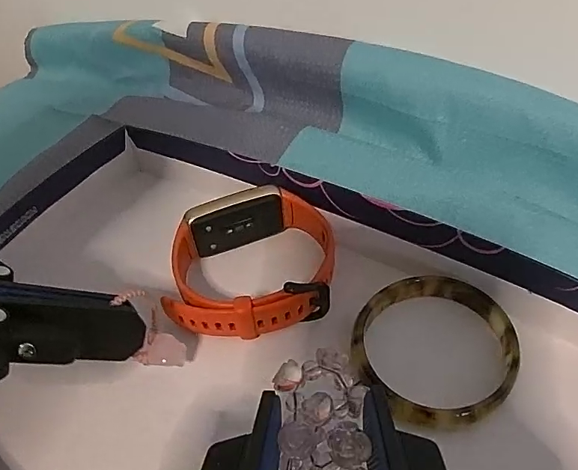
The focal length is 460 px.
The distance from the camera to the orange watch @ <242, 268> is 7.6 in.
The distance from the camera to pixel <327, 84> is 11.3 in.
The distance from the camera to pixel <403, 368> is 6.0 in.
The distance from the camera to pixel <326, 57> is 10.9 in.
